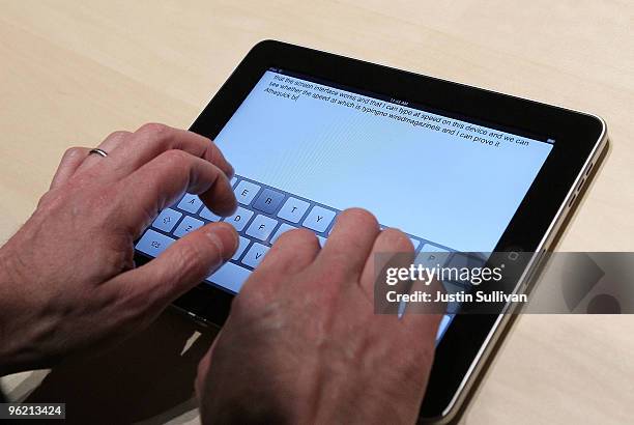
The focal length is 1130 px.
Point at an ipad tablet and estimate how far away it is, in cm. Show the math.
Position in the image: (388, 173)
Edge pixels: (194, 128), (575, 194)
Size in pixels = √((575 - 194)² + (194 - 128)²) = 387 px
Actual size ≈ 23.3 cm
Depth = focal length · actual size / size in pixels = 1130 · 23.3 / 387 = 68.0 cm
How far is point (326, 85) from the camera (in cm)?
72.8
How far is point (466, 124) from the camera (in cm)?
68.2
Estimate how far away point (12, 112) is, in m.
0.838
